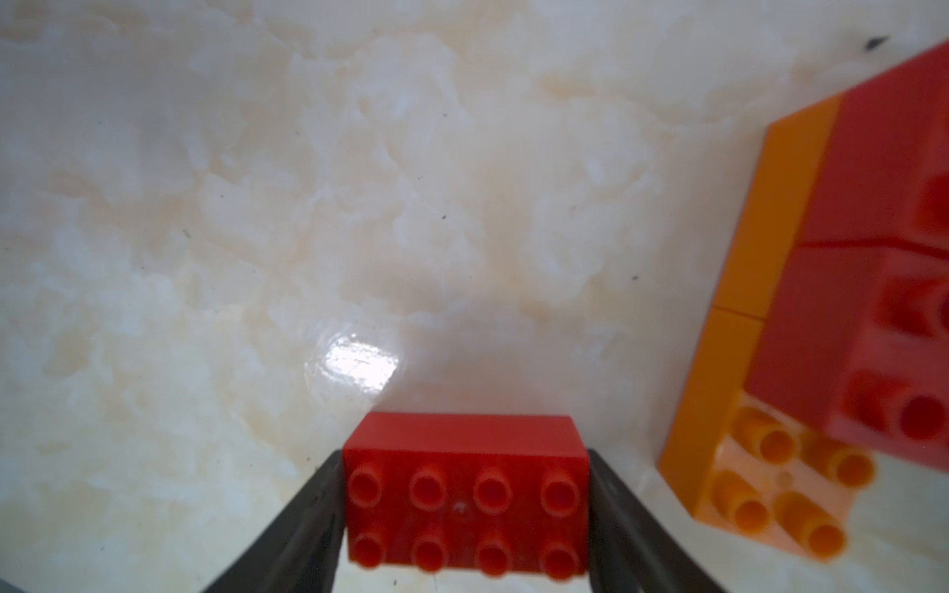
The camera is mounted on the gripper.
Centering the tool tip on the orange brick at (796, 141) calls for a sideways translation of 0.078 m to the right.
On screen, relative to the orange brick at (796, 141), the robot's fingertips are lower.
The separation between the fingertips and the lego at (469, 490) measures 0.017 m.
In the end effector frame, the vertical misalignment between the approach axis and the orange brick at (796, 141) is 0.082 m up.
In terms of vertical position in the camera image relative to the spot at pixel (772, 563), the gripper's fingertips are further up.
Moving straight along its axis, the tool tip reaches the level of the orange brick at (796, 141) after 0.022 m.
